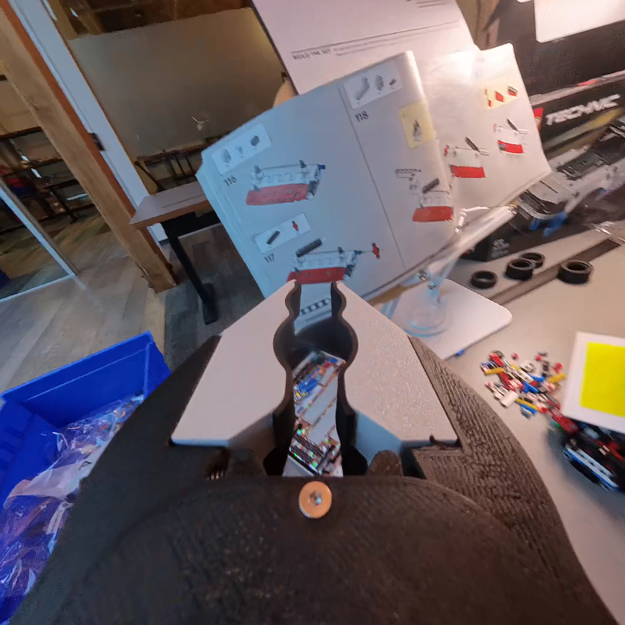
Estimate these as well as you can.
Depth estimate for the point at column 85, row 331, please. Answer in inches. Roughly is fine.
84 inches
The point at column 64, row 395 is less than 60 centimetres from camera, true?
yep
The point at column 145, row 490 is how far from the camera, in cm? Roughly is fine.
6 centimetres
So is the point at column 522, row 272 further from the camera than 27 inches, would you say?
nope
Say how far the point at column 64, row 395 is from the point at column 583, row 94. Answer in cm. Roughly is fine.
91 centimetres
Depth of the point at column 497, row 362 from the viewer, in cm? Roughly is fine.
37 centimetres
